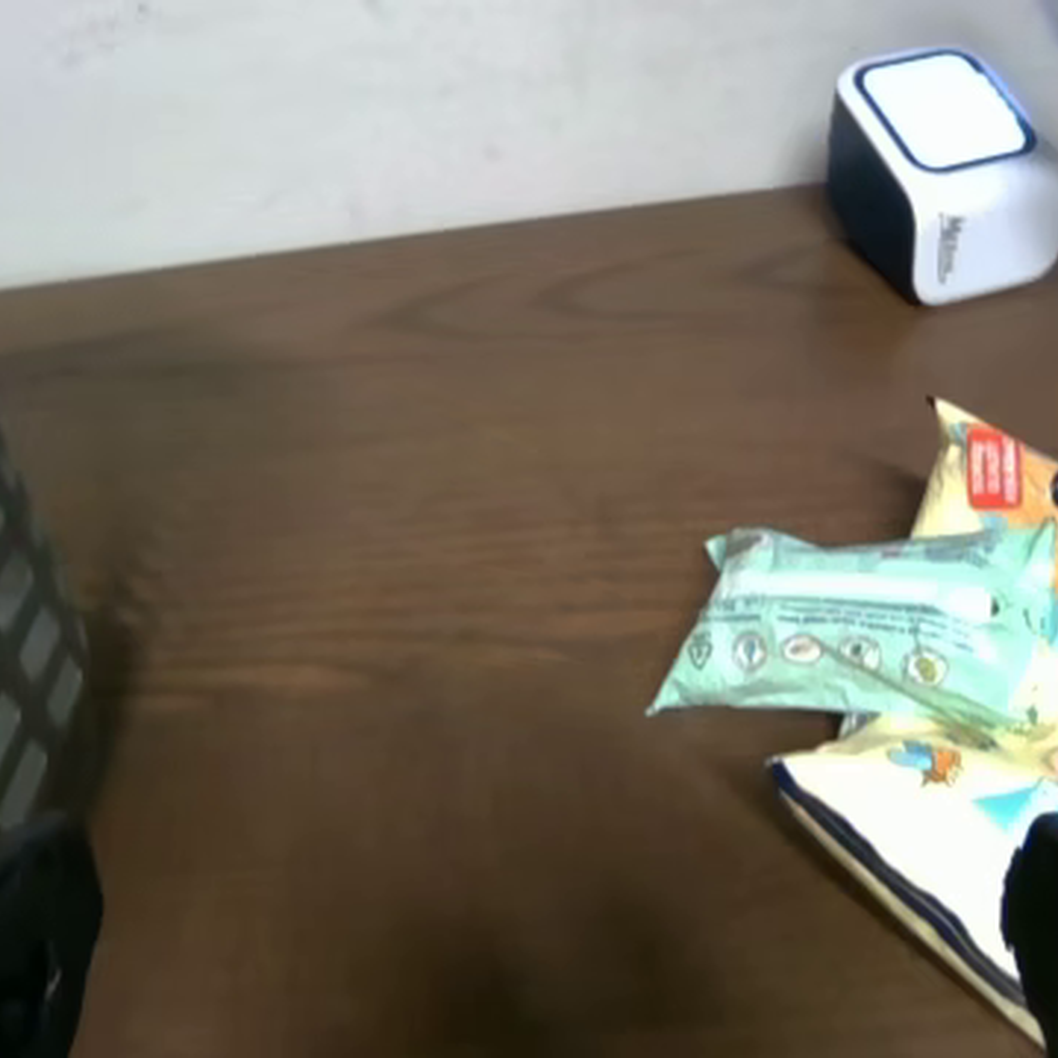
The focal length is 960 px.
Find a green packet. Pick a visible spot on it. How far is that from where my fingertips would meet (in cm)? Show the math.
Where the fingertips would meet: pixel (535, 869), depth ≈ 9.5 cm
Green packet: pixel (894, 630), depth ≈ 28.3 cm
Ahead = object depth − fingertip depth = 28.3 − 9.5 = 18.8 cm
Right of the fingertips ≈ 10.5 cm
Down from the fingertips ≈ -0.4 cm
Distance = √(ahead² + right² + down²) = √(18.8² + 10.5² + (-0.4)²) = 21.5 cm
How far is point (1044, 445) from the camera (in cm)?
40.8
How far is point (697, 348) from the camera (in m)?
0.48
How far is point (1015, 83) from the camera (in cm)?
57.0
